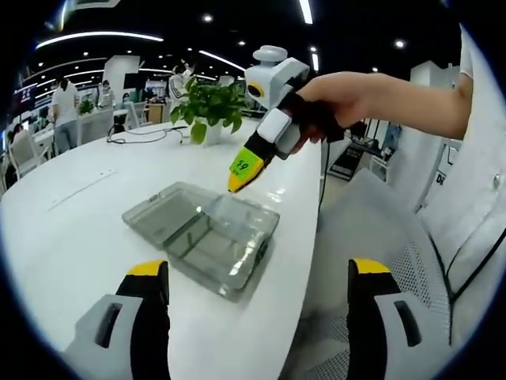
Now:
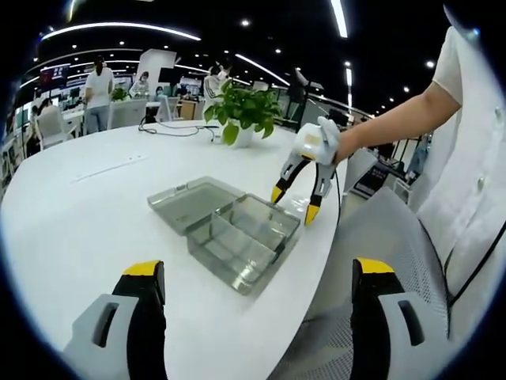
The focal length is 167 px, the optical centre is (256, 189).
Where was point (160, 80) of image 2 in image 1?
[125, 86]
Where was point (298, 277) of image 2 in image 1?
[286, 273]
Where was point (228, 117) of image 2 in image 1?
[194, 116]
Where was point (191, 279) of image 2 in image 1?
[179, 294]
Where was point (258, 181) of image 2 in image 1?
hidden
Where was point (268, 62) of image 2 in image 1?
[232, 56]
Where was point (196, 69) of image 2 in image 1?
[160, 70]
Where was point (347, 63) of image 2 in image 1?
[313, 49]
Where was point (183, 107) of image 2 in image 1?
[151, 110]
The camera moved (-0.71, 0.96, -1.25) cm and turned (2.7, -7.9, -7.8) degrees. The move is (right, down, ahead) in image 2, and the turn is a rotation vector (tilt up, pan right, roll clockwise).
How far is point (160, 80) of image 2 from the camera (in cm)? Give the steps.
In image 1: (125, 86)
Lens distortion: too large to triangulate
Depth ≈ 263.4 cm
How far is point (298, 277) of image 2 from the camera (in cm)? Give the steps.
In image 1: (286, 273)
Lens distortion: too large to triangulate
Depth ≈ 23.2 cm
